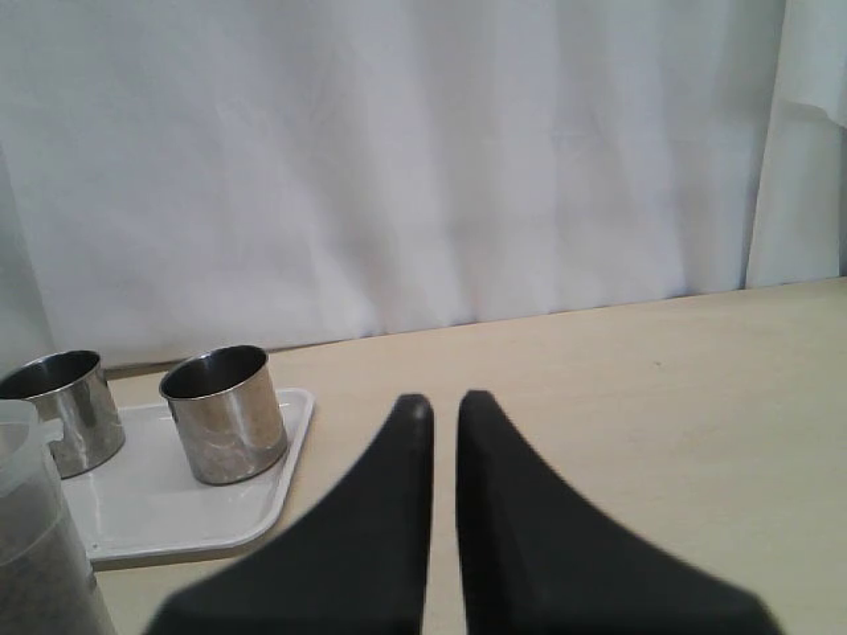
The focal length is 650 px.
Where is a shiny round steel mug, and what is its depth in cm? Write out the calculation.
Pixel: (242, 442)
Edge pixels: (206, 354), (251, 475)
Size in the image = √((251 - 206)² + (475 - 354)²) = 129 px
Real size ≈ 10.9 cm
Distance = focal length · real size / size in the image = 650 · 10.9 / 129 = 54.9 cm
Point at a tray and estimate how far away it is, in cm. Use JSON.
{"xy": [139, 506], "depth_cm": 49.9}
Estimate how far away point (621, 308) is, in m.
0.73
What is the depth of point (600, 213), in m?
0.70
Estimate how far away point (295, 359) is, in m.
0.70
